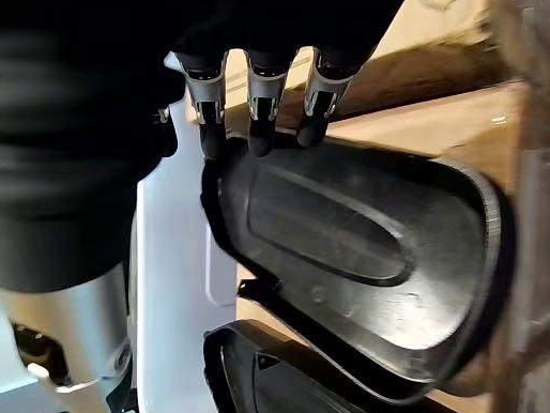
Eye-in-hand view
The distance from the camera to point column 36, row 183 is 0.052m.
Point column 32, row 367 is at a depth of 0.074m.
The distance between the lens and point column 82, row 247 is 0.062m.
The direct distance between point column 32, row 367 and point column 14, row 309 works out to 0.019m.
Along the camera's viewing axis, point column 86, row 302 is 0.068m out.
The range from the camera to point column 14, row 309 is 0.065m.
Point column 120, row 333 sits 0.081m from the camera.
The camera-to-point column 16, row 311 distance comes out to 0.065m.
